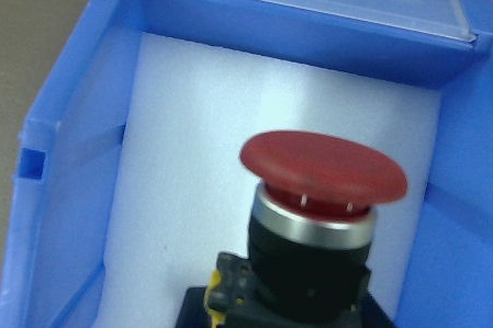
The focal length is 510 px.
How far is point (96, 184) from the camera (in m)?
0.249
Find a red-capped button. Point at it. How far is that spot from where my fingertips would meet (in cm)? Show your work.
Where the fingertips would meet: at (275, 315), depth ≈ 16.0 cm
Red-capped button: at (324, 168), depth ≈ 12.4 cm
Forward = object depth - fingertip depth = 12.4 - 16.0 = -3.6 cm
Right of the fingertips ≈ 0.9 cm
Down from the fingertips ≈ -4.9 cm
Straight-line distance = √(forward² + right² + down²) = √((-3.6)² + 0.9² + (-4.9)²) = 6.1 cm
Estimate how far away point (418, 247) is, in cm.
28.8
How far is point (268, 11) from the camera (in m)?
0.246
